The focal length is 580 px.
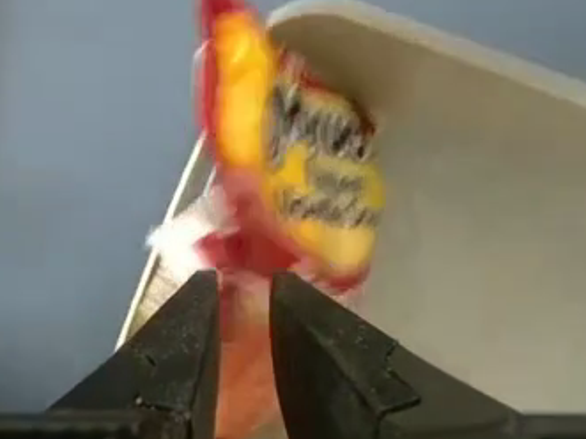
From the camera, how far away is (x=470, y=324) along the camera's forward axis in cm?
24.6

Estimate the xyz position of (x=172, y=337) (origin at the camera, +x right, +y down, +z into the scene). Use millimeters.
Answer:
(-16, 16, 75)

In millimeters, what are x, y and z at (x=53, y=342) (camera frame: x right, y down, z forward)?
(-103, 53, 236)

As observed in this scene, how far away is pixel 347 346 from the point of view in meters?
0.077

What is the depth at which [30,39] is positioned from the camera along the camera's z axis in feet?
0.755

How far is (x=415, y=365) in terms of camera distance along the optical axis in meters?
0.073

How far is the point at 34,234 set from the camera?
233mm

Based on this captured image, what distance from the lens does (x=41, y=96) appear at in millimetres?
231

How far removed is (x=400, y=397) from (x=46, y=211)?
20.6 centimetres

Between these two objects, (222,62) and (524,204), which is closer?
(222,62)

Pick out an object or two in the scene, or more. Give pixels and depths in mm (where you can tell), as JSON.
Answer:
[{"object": "white tub", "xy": [542, 225], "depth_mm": 247}, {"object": "red packet", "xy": [231, 287]}]

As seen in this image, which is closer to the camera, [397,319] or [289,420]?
[289,420]

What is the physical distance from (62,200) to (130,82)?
59 millimetres

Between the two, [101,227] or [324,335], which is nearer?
[324,335]

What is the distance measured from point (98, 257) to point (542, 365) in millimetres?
185

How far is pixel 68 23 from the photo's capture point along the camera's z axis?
0.758 ft

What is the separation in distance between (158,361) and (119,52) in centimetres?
19.6

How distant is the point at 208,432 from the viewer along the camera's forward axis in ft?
0.253
